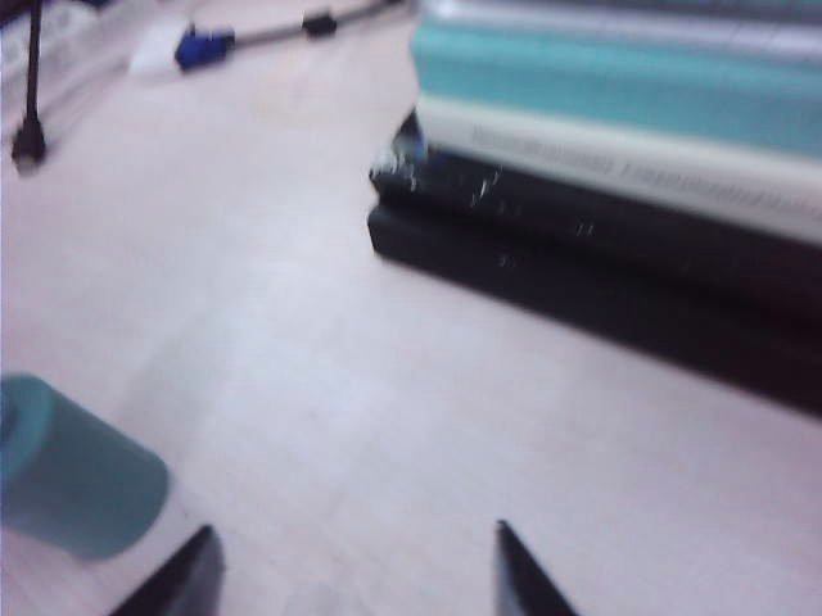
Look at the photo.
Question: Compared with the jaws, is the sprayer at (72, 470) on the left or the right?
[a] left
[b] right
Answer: [a] left

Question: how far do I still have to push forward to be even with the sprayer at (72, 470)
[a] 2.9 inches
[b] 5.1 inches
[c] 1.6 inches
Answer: [a] 2.9 inches

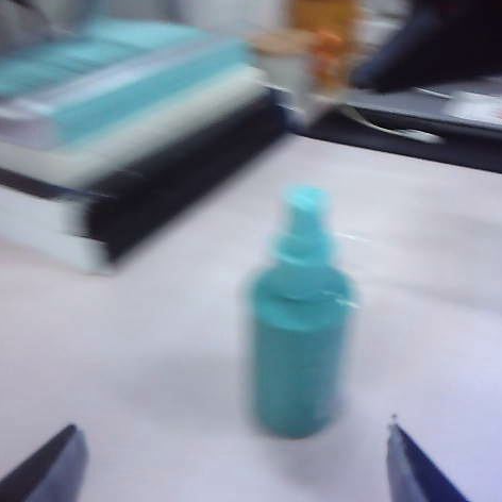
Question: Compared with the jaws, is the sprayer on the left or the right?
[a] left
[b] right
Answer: [b] right

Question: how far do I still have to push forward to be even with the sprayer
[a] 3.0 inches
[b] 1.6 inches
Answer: [a] 3.0 inches

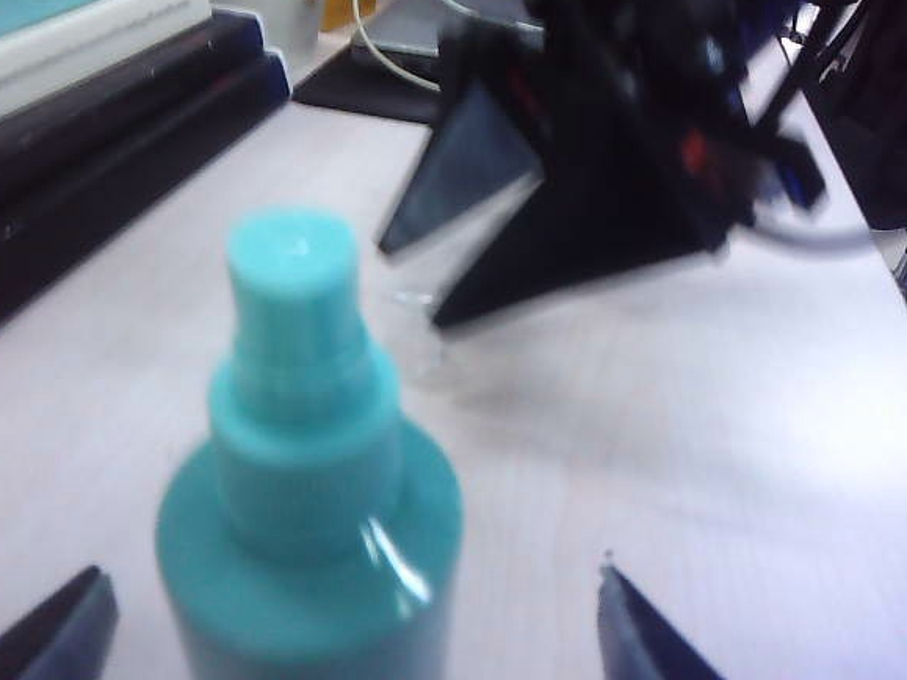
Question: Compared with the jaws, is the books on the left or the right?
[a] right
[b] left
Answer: [b] left

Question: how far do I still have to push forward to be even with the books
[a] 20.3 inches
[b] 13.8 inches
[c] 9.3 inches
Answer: [c] 9.3 inches

